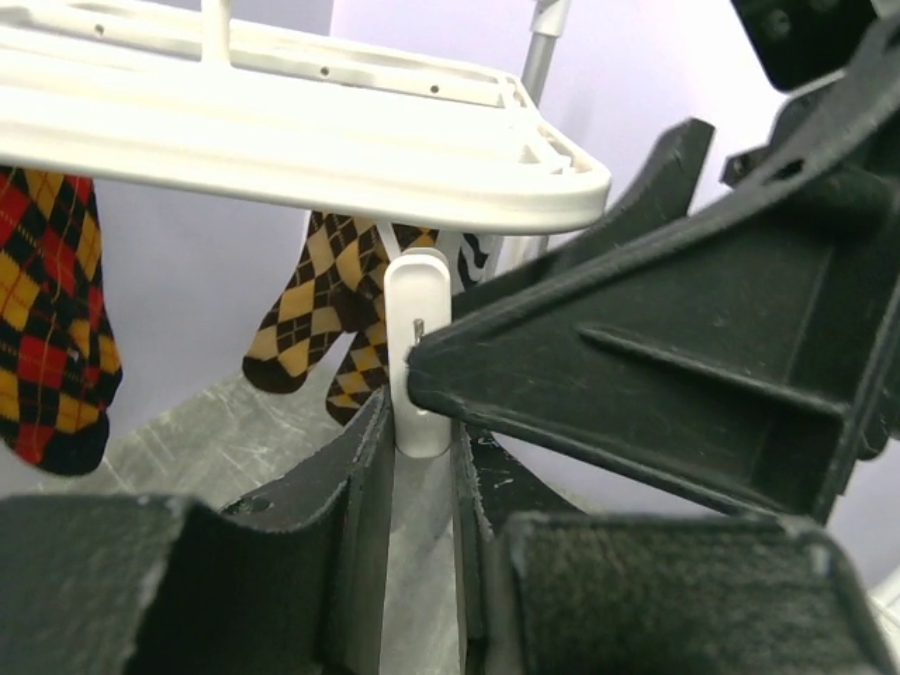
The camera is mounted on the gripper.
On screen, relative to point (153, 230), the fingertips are lower.
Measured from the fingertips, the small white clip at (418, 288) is 1.6 in away.
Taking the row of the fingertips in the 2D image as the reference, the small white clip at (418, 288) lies above it.
